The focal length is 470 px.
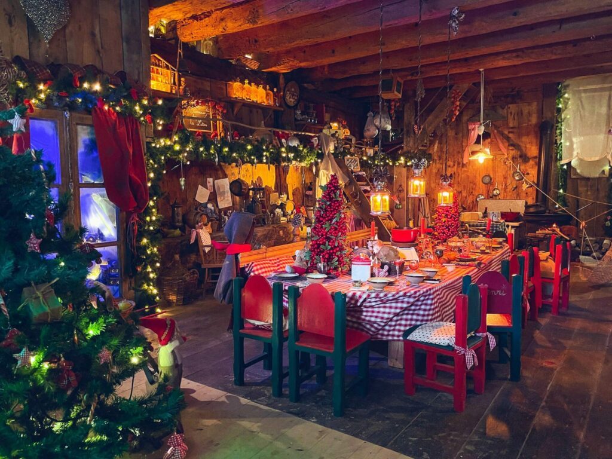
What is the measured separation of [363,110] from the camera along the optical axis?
10680mm

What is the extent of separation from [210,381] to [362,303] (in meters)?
1.32

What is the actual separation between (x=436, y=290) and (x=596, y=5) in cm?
383

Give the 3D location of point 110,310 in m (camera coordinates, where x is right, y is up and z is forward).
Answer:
(-0.99, -0.41, 2.37)

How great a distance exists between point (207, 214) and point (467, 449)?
15.5ft

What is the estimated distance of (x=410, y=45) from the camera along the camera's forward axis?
20.3ft

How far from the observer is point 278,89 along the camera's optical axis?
788 cm

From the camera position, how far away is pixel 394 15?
527 centimetres

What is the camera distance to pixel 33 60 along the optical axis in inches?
162

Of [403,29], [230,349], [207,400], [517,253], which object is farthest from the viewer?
[517,253]

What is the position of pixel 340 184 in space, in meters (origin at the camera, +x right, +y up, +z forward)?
(0.28, 0.37, 3.87)

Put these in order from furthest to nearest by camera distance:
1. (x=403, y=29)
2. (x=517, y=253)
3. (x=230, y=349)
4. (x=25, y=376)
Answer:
(x=517, y=253), (x=403, y=29), (x=230, y=349), (x=25, y=376)

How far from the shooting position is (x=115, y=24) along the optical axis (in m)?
4.84

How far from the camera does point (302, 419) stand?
2.97 meters

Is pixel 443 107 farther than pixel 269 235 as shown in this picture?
Yes

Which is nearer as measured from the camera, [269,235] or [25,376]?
[25,376]

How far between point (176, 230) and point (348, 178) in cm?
299

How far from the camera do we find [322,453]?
258 cm

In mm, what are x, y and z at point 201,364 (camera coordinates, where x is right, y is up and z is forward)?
(-876, -1125, 3910)

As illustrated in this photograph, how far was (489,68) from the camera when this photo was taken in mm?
7953

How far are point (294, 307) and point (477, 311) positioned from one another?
4.08 ft

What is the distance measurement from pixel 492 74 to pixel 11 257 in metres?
8.48
